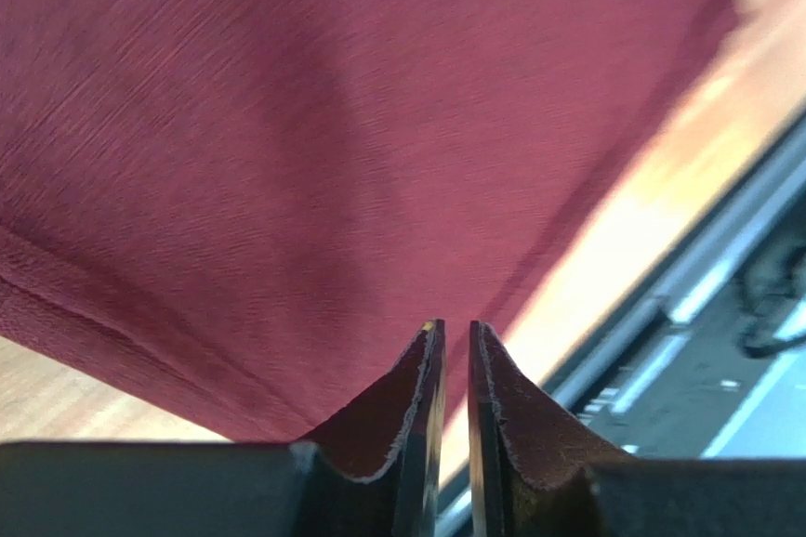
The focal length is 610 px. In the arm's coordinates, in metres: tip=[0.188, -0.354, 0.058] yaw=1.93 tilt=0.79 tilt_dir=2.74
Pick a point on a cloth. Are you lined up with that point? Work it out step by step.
Cloth: pixel (246, 142)
Where the gripper would land, going straight down: (361, 274)
Error right in the picture ≈ -0.033 m
Error up in the picture ≈ 0.044 m
Picture right, in the arm's axes = (cos(yaw), sin(yaw)) = (cos(1.93), sin(1.93)) = (-0.352, 0.936)
Picture up, in the arm's axes = (-sin(yaw), cos(yaw)) = (-0.936, -0.352)
Move = error right × picture right + error up × picture up = -0.033 × (-0.352, 0.936) + 0.044 × (-0.936, -0.352) = (-0.030, -0.046) m
Target = tip + move = (0.188, -0.354) + (-0.030, -0.046) = (0.158, -0.400) m
Distance to move = √((-0.030)² + (-0.046)²) = 0.055 m
Lined up (within 0.02 m)? 0.055 ≥ 0.02, so no
